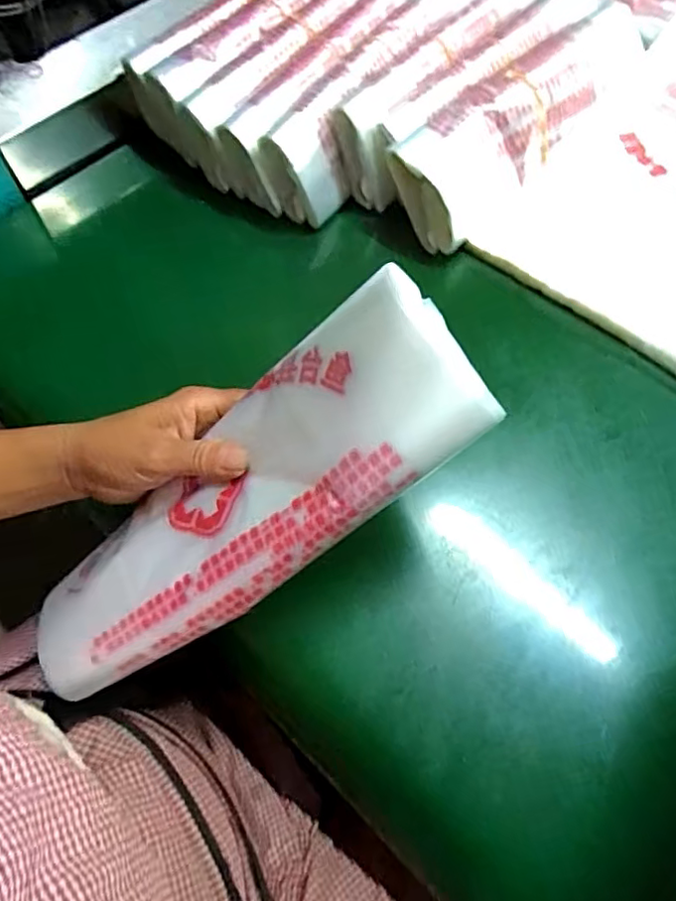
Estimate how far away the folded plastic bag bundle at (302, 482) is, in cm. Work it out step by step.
Edge pixels: (37, 654), (457, 339)
True span ≈ 28.3 cm
Span in the image = √((457 - 37)² + (654 - 339)²) = 525 px
Focal length ≈ 590 px
Depth = focal length × true span / span in the image = 590 × 28.3 / 525 = 31.8 cm
